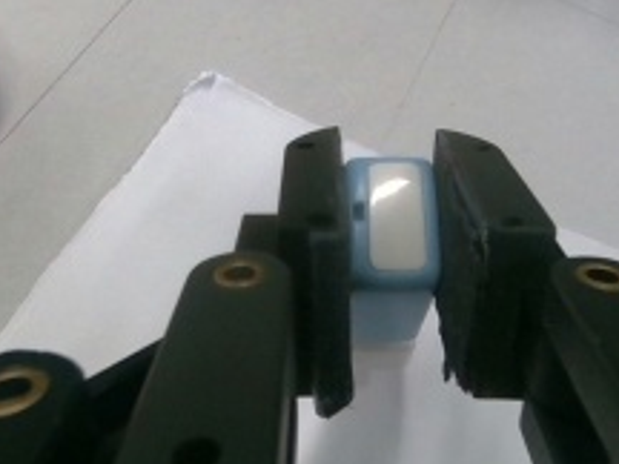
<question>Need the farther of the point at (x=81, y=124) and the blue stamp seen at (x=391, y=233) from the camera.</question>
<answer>the point at (x=81, y=124)</answer>
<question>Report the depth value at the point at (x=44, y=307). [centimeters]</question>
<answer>about 14.4 cm</answer>
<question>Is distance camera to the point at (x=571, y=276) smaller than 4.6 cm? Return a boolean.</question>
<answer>false</answer>
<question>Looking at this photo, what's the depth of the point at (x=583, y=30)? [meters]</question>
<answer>about 0.213 m</answer>
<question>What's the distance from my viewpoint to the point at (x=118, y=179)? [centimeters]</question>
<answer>about 16.6 cm</answer>
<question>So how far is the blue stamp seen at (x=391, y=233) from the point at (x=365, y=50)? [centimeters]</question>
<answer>about 11.0 cm</answer>
